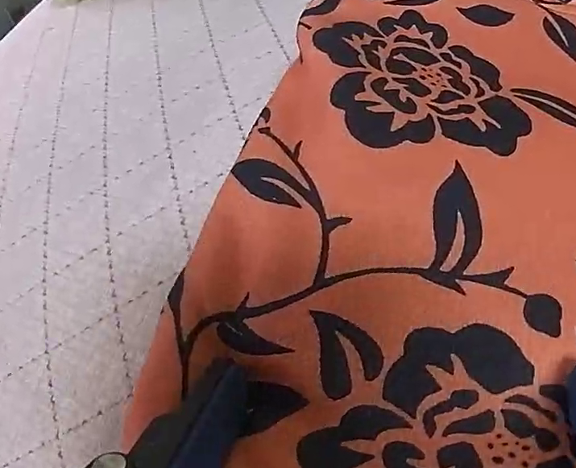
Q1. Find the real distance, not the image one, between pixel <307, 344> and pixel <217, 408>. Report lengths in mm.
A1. about 30 mm

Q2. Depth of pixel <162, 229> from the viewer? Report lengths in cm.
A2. about 19.8 cm

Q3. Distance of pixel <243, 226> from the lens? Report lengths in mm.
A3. about 137 mm

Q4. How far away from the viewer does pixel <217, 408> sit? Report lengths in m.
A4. about 0.102 m

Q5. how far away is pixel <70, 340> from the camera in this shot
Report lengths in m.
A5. about 0.178 m

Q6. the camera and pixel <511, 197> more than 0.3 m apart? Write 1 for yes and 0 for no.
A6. 0

